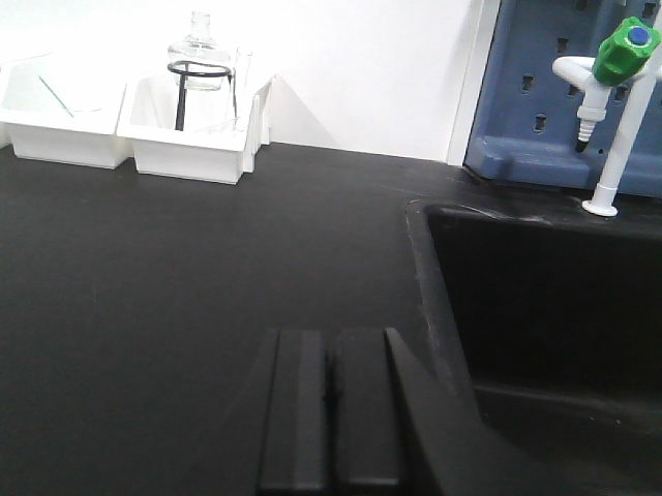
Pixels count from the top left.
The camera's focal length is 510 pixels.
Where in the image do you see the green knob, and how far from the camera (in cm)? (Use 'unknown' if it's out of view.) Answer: <621, 47>, 42.2 cm
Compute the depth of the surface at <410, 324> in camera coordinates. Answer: ~41.8 cm
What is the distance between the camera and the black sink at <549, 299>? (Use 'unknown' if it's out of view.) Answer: ~66.9 cm
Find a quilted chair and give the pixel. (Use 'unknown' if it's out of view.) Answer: unknown
